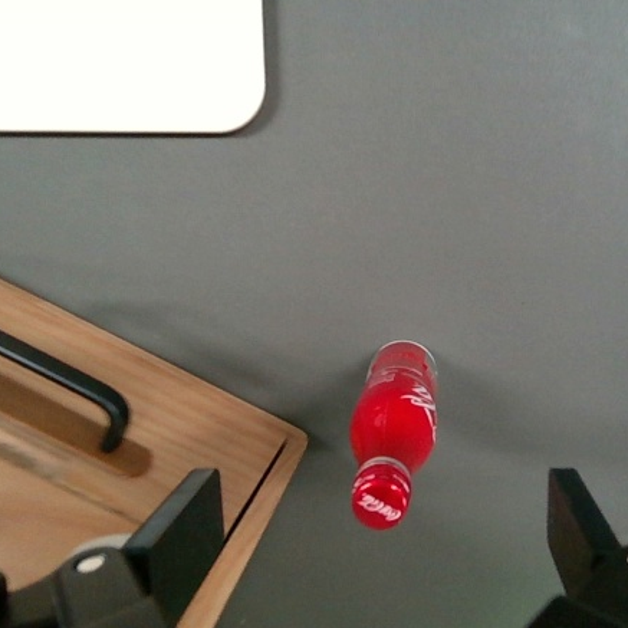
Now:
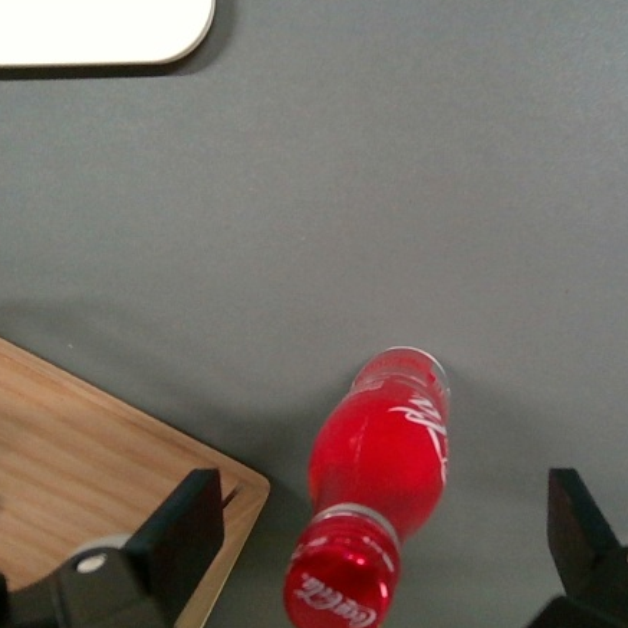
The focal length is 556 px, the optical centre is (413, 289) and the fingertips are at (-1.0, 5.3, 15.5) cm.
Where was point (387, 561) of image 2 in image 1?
[405, 486]
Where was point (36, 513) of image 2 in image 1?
[174, 459]
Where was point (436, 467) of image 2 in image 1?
[430, 433]
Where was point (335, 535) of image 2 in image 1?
[378, 474]
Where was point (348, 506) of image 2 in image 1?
[382, 458]
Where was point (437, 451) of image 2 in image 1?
[430, 423]
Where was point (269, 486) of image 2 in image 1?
[307, 438]
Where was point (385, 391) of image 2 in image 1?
[397, 383]
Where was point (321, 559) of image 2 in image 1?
[372, 486]
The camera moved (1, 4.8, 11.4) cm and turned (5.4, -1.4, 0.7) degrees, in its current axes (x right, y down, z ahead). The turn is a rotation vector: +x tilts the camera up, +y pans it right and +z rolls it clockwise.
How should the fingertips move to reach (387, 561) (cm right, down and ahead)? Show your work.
In image 1: (405, 486)
Lens distortion: small
Without the rotation = (405, 486) rotated by (-5.4, 1.4, -0.7) degrees = (421, 547)
Disparity in x = 421 - 387 = 34 px
Pixels from centre = 421 - 413 = 8 px
Depth = (focal length * move right - pixels from centre * move ahead) / disparity = (556 * 1 - 8 * 11.4) / 34 = (556 - 91.2) / 34 = 464.8 / 34 = 13.7 cm
Right of the camera = (x - centre x) * depth / focal length = (387 - 413) * 13.7 / 556 = -0.6 cm
Down from the camera = (y - centre y) * depth / focal length = (561 - 289) * 13.7 / 556 = 6.7 cm
Offset = (right, down, depth) - fingertips = (-0.6, 6.7, 13.7) - (-1.0, 5.3, 15.5) = (0.4, 1.4, -1.8) cm
Between the fingers? maybe
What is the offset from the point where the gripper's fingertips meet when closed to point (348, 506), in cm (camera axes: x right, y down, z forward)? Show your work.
In image 1: (382, 458)
Lens distortion: small
Without the rotation = (382, 458) rotated by (-5.4, 1.4, -0.7) degrees = (397, 517)
Disparity in x = 397 - 348 = 49 px
Pixels from centre = 397 - 413 = -16 px
Depth = (focal length * move right - pixels from centre * move ahead) / disparity = (556 * 1 - (-16) * 11.4) / 49 = (556 - (-182.4)) / 49 = 738.4 / 49 = 15.1 cm
Right of the camera = (x - centre x) * depth / focal length = (348 - 413) * 15.1 / 556 = -1.8 cm
Down from the camera = (y - centre y) * depth / focal length = (506 - 289) * 15.1 / 556 = 5.9 cm
Offset = (right, down, depth) - fingertips = (-1.8, 5.9, 15.1) - (-1.0, 5.3, 15.5) = (-0.8, 0.6, -0.4) cm
Between the fingers? yes
